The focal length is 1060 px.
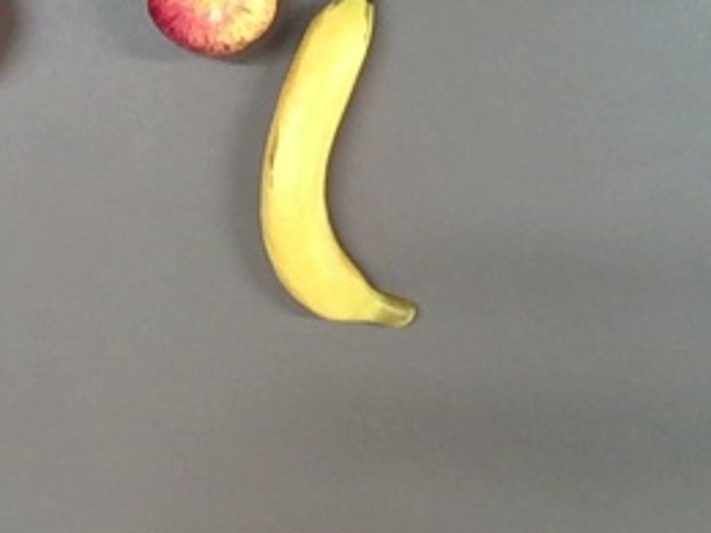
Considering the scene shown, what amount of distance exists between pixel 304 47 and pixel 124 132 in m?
0.12

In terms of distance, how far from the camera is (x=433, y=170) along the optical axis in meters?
0.63

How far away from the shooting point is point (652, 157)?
64.2 centimetres

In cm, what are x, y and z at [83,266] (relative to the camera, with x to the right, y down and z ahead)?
(-16.4, 0.0, 62.1)

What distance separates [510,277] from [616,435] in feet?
0.39

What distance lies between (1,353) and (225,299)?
0.464ft

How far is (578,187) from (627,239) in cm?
4.3

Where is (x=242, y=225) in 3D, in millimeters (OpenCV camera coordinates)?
(-69, -24, 627)

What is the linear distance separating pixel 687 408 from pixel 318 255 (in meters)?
0.25

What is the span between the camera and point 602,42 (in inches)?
24.77

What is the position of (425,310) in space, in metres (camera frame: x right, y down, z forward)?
(0.039, 0.027, 0.644)

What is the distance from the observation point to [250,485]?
651mm

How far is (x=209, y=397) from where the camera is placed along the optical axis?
2.102 feet

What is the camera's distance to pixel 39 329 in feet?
2.05

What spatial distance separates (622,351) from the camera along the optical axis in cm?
65.8

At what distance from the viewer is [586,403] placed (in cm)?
66.2

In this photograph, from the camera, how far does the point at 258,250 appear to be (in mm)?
630
